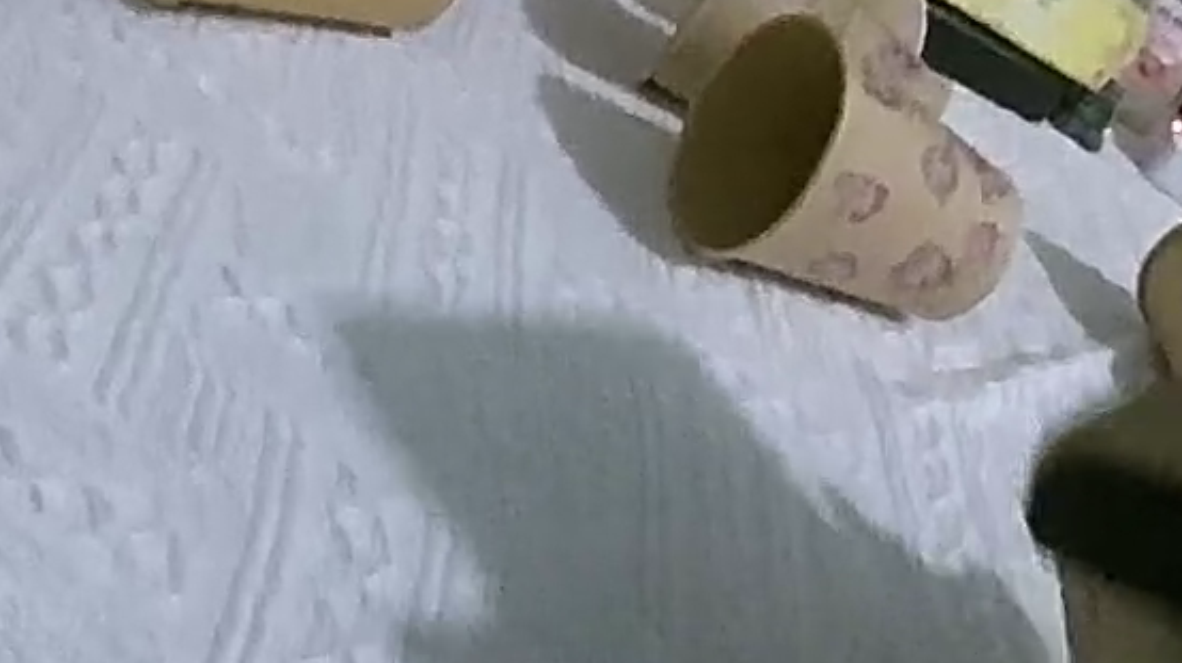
<question>Which side of the printed cup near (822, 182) would you tap to send it toward the middle of the picture, left or right?</question>
<answer>Right</answer>
<question>If this photo were rotated 180 degrees, would the printed cup end up left of centre?</question>
<answer>Yes</answer>
